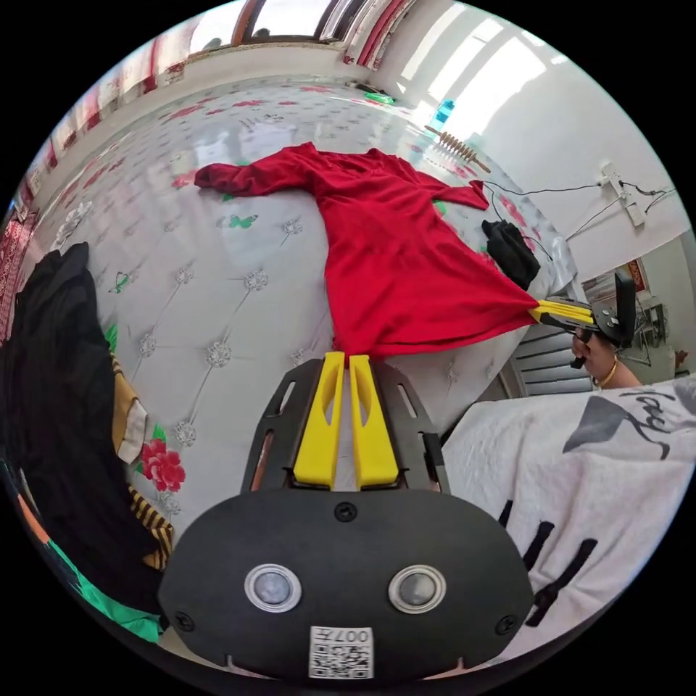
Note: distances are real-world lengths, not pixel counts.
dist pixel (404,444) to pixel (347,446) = 26 centimetres
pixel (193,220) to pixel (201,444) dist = 45 centimetres
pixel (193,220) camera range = 31 centimetres
